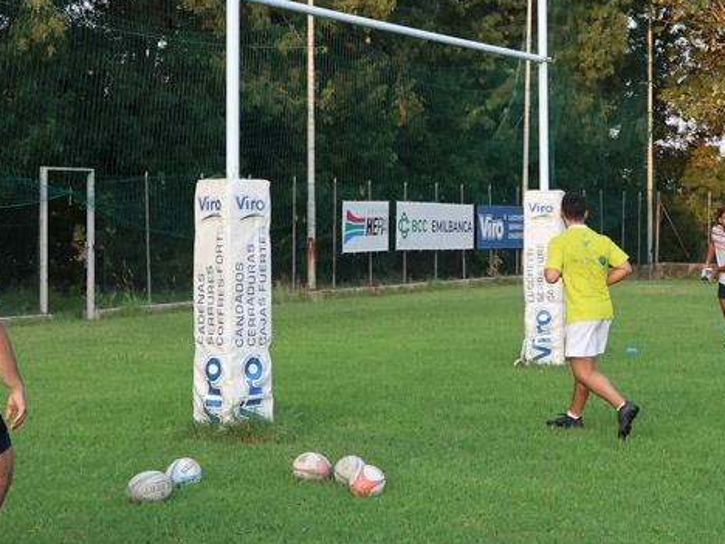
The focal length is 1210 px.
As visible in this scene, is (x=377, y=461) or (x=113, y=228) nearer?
(x=377, y=461)

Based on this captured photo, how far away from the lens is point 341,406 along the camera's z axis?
10.6 m

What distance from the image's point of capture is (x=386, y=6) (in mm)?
31008

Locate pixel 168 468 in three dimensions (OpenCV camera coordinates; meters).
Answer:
(-1.21, 1.23, 7.66)

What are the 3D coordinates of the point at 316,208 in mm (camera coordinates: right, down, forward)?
(-1022, -1431, 27716)

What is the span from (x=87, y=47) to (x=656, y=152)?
24.3 m

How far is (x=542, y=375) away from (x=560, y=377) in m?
0.22

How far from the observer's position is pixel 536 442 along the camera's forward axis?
8.65 metres

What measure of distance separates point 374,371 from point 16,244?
1142 cm

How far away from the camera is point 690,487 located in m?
7.05

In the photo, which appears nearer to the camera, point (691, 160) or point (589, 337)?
point (589, 337)

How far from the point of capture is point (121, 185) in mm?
23269

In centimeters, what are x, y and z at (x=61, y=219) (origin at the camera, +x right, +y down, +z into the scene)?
(-573, -99, 2380)

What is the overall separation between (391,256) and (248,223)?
19928 mm

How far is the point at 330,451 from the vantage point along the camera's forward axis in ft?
27.8

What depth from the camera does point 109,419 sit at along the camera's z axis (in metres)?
9.94

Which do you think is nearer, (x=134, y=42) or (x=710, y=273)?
(x=710, y=273)

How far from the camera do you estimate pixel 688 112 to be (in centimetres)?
3784

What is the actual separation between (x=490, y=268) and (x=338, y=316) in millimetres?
12584

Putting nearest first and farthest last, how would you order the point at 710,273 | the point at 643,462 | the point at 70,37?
the point at 643,462 < the point at 710,273 < the point at 70,37

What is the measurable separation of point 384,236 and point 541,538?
21.9m

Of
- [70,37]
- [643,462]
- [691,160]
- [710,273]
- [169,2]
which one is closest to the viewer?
[643,462]

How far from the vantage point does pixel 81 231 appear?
2407cm
